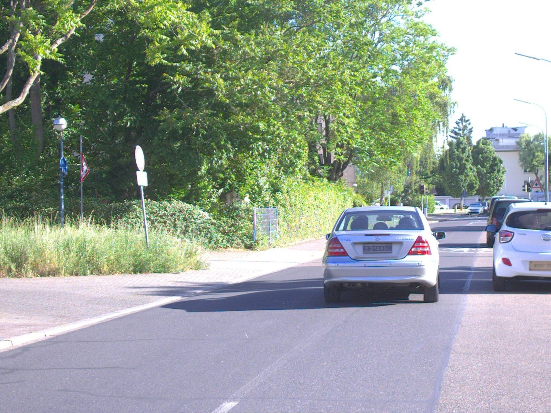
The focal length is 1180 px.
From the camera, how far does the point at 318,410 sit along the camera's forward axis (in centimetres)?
870

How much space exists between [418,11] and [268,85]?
27324 mm

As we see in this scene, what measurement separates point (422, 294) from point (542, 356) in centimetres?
525

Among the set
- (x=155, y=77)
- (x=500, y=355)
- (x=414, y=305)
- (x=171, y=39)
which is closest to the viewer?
(x=500, y=355)

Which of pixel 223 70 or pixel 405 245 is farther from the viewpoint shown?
pixel 223 70

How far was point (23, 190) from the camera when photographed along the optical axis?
3613 centimetres

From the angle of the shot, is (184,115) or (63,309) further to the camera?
(184,115)

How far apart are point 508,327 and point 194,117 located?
2024 cm

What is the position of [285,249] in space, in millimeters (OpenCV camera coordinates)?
(333, 1439, 40175)

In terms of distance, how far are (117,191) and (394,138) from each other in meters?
26.4

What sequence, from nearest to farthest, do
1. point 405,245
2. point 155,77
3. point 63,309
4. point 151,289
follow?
point 405,245
point 63,309
point 151,289
point 155,77

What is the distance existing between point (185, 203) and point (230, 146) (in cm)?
302

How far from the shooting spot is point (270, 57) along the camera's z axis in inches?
1375

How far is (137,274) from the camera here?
26493 mm

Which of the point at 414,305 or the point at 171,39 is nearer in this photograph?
the point at 414,305

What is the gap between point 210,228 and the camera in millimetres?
36681

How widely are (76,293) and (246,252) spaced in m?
15.4

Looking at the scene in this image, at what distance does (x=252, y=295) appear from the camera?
21436mm

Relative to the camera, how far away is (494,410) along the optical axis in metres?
8.69

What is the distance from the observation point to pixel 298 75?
35397mm

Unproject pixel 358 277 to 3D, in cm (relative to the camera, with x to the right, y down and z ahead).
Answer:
(114, 96, 1612)

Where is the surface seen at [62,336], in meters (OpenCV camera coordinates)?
(-2.63, 1.60, 14.62)

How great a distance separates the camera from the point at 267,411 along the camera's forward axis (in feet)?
28.4
